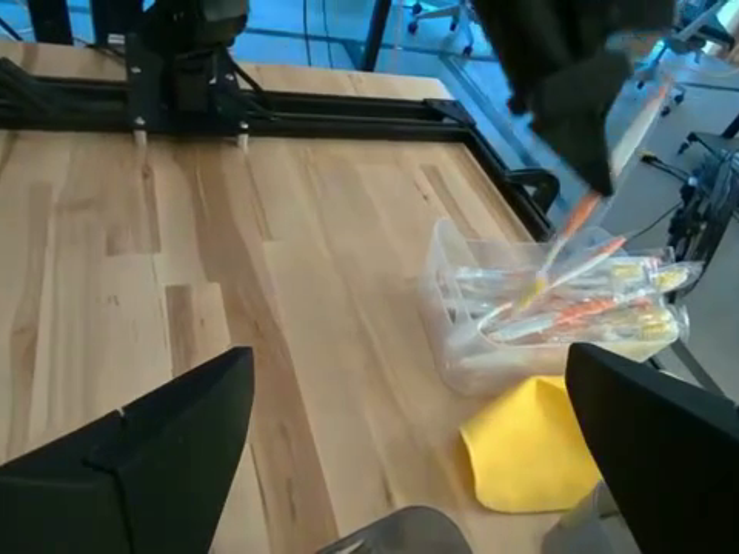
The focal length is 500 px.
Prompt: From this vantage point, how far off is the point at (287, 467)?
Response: Estimated at 33.6 cm.

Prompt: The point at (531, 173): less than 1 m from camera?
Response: Yep.

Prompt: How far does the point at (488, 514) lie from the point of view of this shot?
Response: About 34.8 cm.

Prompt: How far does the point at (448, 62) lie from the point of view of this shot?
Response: Its depth is about 324.3 cm.

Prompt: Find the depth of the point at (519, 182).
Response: It's 62.6 cm away.

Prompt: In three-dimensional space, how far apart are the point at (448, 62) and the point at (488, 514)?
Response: About 332.3 cm, straight-line.

